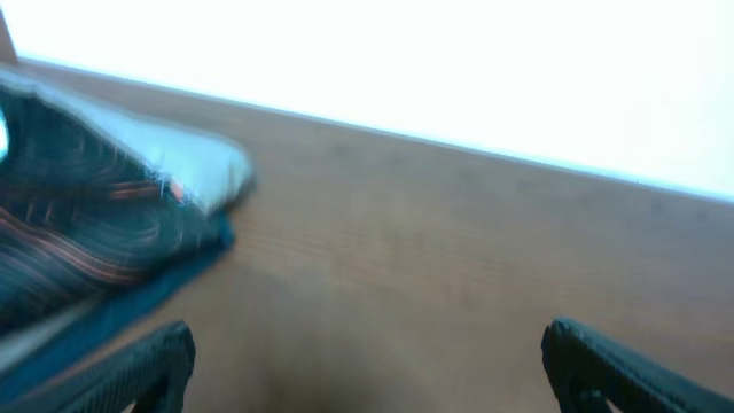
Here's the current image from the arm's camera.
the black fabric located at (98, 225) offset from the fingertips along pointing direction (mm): 142
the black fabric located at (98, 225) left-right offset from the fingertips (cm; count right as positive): -17.9
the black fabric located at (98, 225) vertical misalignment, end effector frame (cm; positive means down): 4.6
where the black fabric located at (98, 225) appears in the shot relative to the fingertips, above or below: above
